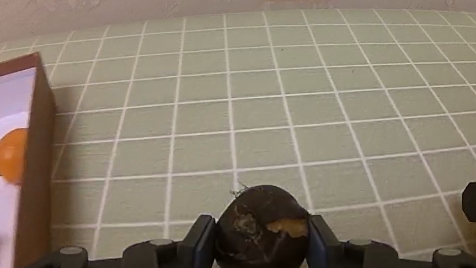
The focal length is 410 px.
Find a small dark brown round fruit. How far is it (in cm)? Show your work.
Location: (261, 242)
Edge pixels: (227, 208), (299, 267)
Size in the image = √((299 − 227)² + (267 − 208)²) = 93 px
True size ≈ 3.3 cm
Distance = focal length × true size ÷ size in the image = 410 × 3.3 ÷ 93 = 14.5 cm
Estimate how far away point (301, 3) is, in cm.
42.1
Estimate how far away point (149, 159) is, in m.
0.239
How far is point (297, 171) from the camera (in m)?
0.232
